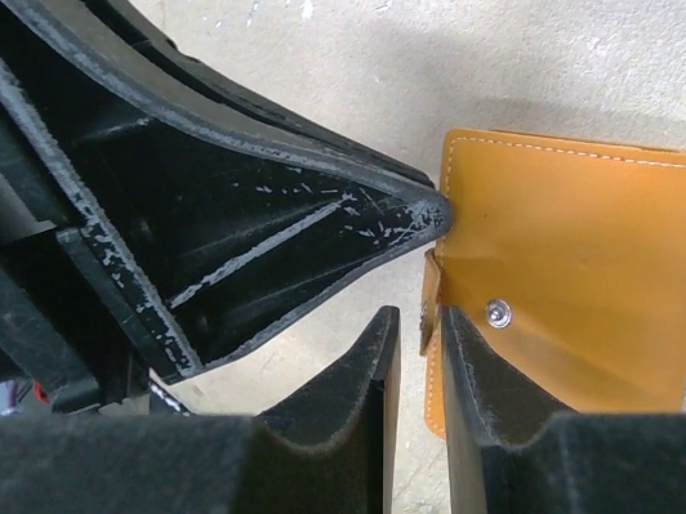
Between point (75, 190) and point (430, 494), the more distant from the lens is point (430, 494).
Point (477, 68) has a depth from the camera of 0.173 metres.
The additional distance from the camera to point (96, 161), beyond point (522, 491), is 0.075 metres.
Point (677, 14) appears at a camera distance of 0.132 metres.
